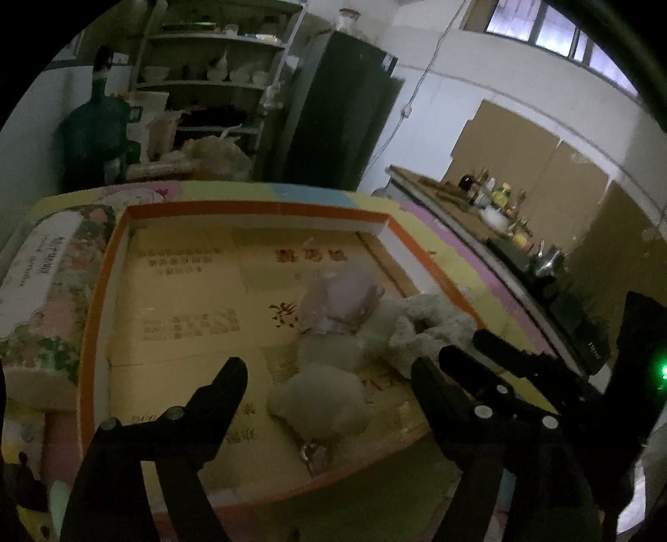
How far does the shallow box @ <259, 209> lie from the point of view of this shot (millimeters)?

Approximately 232 mm.

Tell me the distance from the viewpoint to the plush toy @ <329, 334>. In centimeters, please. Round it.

Approximately 13 cm.

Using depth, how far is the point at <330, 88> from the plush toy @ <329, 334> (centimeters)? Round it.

Approximately 181 cm.

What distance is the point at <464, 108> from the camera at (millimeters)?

Approximately 1142 mm.

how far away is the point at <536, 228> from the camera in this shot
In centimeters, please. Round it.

Approximately 95 cm.

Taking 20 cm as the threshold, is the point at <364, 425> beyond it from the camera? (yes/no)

No.

